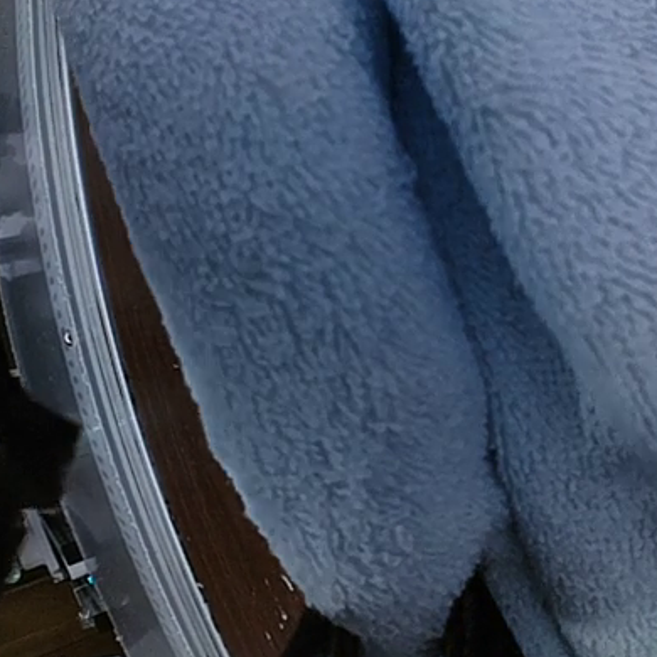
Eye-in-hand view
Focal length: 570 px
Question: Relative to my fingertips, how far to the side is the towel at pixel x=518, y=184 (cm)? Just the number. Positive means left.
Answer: -1.2

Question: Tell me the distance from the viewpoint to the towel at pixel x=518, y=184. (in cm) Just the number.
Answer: 6.2

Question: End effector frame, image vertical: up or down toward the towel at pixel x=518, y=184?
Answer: up

